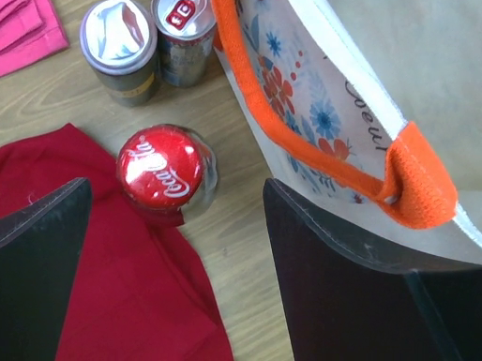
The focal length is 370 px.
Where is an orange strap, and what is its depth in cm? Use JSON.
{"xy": [417, 194], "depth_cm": 15.1}
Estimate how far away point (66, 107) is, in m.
0.40
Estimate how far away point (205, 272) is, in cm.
37.6
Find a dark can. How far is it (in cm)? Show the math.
Location: (182, 8)
Edges: (159, 35), (214, 27)
Span in pixels = sqrt((214 - 159)**2 + (35 - 27)**2) = 56 px
Real span ~ 4.2 cm
Distance = focal length * real span / span in pixels = 370 * 4.2 / 56 = 27.8 cm
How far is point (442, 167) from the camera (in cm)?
16.6
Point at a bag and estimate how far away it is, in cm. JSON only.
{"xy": [332, 133], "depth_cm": 25.9}
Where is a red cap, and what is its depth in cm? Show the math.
Location: (158, 164)
Edges: (131, 137), (191, 197)
Span in pixels = sqrt((191 - 131)**2 + (197 - 137)**2) = 85 px
Real span ~ 2.6 cm
Distance = focal length * real span / span in pixels = 370 * 2.6 / 85 = 11.3 cm
